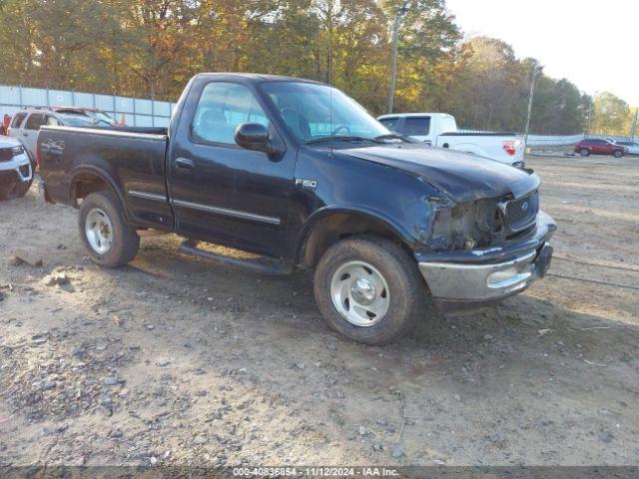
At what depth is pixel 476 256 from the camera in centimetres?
352

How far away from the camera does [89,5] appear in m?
28.7

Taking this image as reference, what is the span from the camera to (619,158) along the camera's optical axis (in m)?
40.2

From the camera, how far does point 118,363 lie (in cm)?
360

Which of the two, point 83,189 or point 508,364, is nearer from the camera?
point 508,364

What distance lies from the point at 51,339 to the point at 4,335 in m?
0.39

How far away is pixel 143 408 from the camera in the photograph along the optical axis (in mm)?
3088

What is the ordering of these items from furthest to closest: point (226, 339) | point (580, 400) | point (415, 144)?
1. point (415, 144)
2. point (226, 339)
3. point (580, 400)

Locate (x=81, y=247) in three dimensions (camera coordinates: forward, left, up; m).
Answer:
(6.54, 2.98, -0.11)

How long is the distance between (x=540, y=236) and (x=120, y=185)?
399 centimetres

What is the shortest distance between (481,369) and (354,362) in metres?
0.90

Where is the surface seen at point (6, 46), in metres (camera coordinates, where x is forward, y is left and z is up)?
(30.69, 18.37, 11.34)

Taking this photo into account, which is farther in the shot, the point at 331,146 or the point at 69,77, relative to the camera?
the point at 69,77

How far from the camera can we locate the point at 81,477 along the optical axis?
2.52 m

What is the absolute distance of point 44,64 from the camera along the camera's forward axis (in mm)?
31812

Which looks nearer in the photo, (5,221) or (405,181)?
(405,181)

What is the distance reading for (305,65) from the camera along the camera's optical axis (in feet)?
115

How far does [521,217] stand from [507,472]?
206 centimetres

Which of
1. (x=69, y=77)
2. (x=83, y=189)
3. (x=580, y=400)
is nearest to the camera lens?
(x=580, y=400)

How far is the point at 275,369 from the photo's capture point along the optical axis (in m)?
3.60

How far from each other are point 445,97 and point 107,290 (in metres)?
56.0

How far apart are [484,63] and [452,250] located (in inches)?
3078

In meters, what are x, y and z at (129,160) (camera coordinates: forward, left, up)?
(5.18, 1.88, 0.79)
